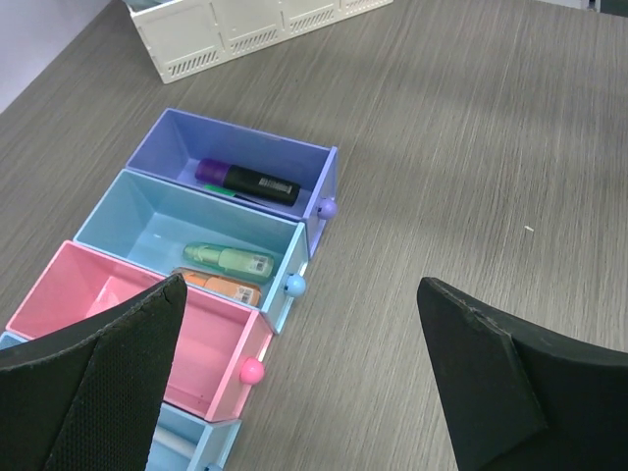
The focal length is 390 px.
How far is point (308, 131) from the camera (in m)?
0.428
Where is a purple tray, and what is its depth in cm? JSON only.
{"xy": [177, 132], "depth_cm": 37.5}
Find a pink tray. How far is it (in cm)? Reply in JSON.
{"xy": [70, 285], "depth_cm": 31.1}
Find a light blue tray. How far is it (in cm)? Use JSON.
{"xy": [128, 211], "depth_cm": 34.6}
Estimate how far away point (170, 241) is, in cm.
36.8
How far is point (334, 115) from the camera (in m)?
0.437
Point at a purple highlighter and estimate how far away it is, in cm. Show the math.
Pixel: (245, 181)
Opposite edges: (197, 167), (297, 196)
Size in pixels = sqrt((297 - 197)^2 + (196 - 167)^2) = 104 px
Real size ≈ 10.7 cm
Depth = focal length * real size / size in pixels = 390 * 10.7 / 104 = 40.1 cm
